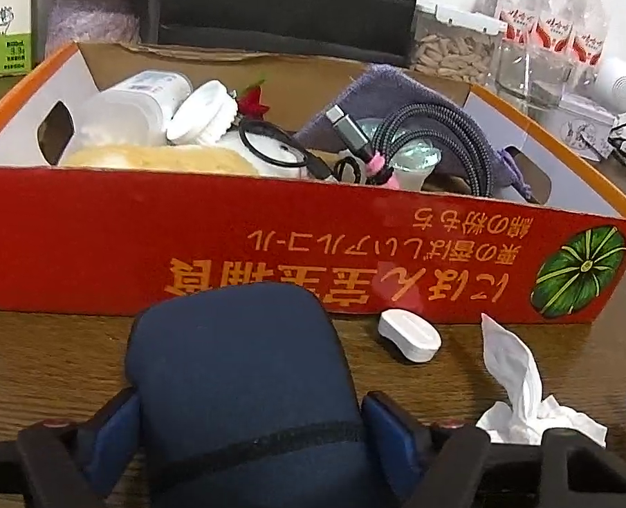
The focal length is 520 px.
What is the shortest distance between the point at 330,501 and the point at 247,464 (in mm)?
23

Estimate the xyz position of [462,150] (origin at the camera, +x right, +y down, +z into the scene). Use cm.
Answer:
(9.6, -6.6, 31.7)

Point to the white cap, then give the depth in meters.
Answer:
[409, 334], 0.214 meters

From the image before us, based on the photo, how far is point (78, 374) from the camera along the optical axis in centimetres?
17.9

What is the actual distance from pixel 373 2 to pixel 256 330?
43.7cm

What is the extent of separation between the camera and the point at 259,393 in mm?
138

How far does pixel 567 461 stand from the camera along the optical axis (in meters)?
0.086

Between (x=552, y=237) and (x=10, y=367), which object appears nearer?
(x=10, y=367)

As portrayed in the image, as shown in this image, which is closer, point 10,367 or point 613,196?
point 10,367

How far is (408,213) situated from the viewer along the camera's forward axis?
0.199 meters

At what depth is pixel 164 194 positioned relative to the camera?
176 millimetres

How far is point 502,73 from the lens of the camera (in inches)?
21.14

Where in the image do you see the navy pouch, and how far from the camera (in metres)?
(239, 361), 0.146 metres

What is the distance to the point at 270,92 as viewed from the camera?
15.36 inches

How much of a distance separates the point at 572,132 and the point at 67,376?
0.598 metres

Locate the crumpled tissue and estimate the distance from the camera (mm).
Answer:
(523, 397), 176 mm

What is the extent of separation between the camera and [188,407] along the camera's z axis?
134 mm

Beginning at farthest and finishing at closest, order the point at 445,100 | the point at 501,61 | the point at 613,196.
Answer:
the point at 501,61 > the point at 445,100 > the point at 613,196

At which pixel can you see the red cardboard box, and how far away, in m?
[191, 238], 0.189 m

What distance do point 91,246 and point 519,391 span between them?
172mm

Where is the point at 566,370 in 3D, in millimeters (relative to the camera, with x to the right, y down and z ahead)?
(130, 57, 235)
